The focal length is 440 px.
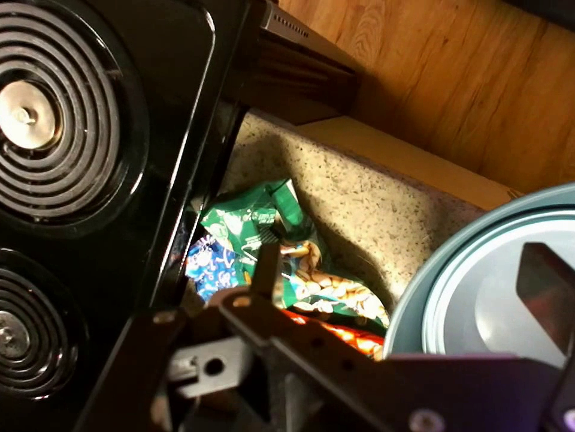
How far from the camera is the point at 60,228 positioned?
0.447 metres

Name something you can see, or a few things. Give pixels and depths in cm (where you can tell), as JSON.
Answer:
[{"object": "packets", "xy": [315, 275], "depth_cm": 39.4}, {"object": "blue packet", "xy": [211, 266], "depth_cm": 46.3}, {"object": "speckled worktop", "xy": [366, 222], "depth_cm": 42.2}, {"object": "black stove", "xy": [177, 66], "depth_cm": 37.6}, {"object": "orange-red packet", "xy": [355, 339]}, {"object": "green packet", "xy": [253, 213], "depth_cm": 37.0}]

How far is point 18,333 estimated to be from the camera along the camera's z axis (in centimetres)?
48.8

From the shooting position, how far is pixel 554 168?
1.094 meters

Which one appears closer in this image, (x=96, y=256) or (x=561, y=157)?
(x=96, y=256)

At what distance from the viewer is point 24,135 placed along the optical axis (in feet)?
1.392

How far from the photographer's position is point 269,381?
10.1 cm

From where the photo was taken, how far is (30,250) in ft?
1.528

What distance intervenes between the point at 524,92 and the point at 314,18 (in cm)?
58.3

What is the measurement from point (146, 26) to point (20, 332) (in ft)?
1.130

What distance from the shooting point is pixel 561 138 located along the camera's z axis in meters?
1.076

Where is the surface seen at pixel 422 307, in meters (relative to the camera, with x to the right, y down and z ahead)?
(0.115, 0.078, 0.367)

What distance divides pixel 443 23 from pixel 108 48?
3.163 feet

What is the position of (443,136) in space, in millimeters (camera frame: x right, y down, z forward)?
(421, -214, 1157)

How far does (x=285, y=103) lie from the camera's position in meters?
0.557

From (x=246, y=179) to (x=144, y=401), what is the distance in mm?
367

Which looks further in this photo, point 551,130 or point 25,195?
point 551,130

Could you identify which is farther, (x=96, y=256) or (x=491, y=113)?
(x=491, y=113)
